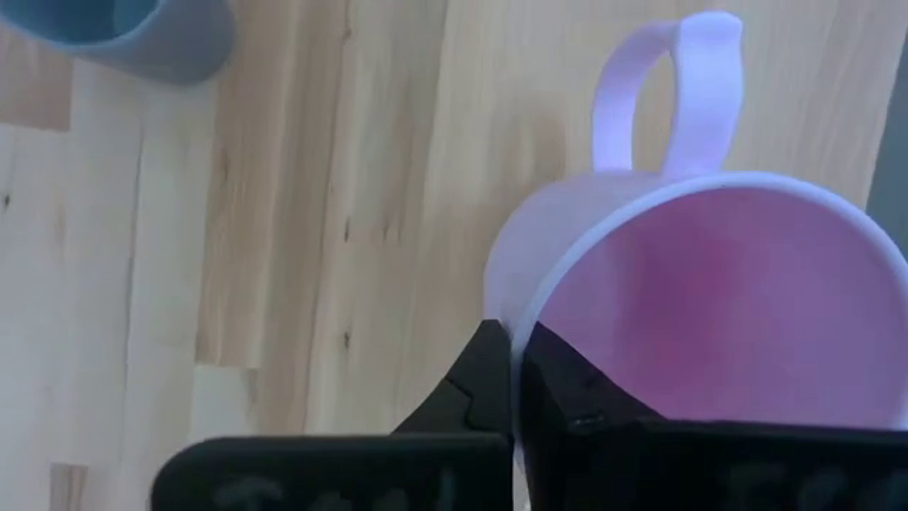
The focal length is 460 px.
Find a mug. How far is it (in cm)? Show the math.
Position in the image: (162, 40)
Endpoints: (46, 41), (233, 41)
Apparent size = 233 - 46 = 187 px
Real size ≈ 9.6 cm
Depth = focal length × real size / apparent size = 460 × 9.6 / 187 = 23.6 cm
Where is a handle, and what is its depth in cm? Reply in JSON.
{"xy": [711, 27], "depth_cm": 10.9}
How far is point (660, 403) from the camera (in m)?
0.146
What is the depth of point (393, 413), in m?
0.338
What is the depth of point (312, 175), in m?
0.313
